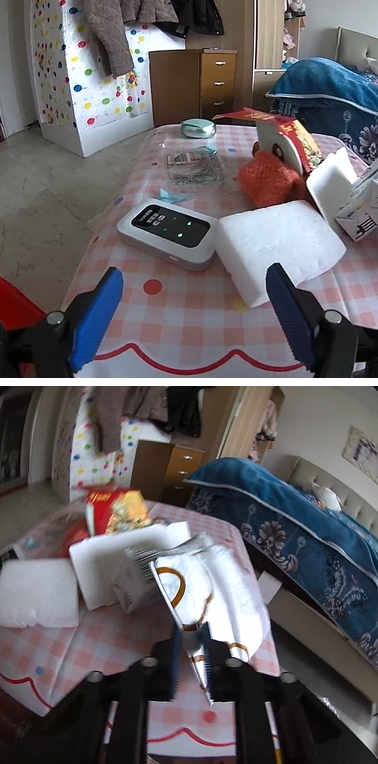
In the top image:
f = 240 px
Quick one: depth of the round tin @ (197, 128)? Roughly is fine. Spell it out.
Forty-two centimetres

Is the pink checked table @ (195, 317) further away from the camera than the red snack box @ (291, 136)?
No

Figure out the depth difference between the foam slab @ (329, 178) and the closer white foam block @ (279, 244)
Roughly is fine. Spell it out.
Eight centimetres

Tell me which of the small torn carton @ (368, 205) and point (23, 297) sits nearer to the lens.
The small torn carton @ (368, 205)

Checking: how far is the red snack box @ (291, 136) from the white foam block @ (279, 244)? Roughly is fine. Spell it out.
Thirteen centimetres

Is point (9, 152) at a shallower depth than point (108, 76)?
No

Determine whether point (152, 312) is positioned at a distance of less than 7 centimetres from the camera.
No

Tell me how far it is between the pink checked table @ (195, 317) and the small torn carton @ (368, 205). Roughly is fine. Spell it out.
Nineteen centimetres

